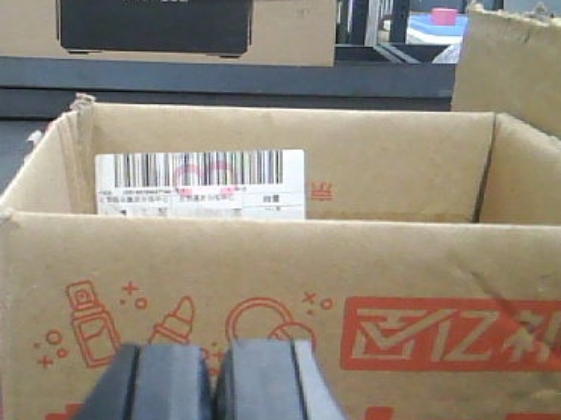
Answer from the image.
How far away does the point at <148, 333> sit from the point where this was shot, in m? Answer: 0.232 m
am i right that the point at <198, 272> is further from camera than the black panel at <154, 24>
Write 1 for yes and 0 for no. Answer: 0
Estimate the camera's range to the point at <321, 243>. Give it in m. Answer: 0.228 m
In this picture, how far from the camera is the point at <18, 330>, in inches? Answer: 8.8 in
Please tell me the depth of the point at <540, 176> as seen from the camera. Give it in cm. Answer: 35.3 cm
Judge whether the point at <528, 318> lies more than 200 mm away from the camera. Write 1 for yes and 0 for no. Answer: 1
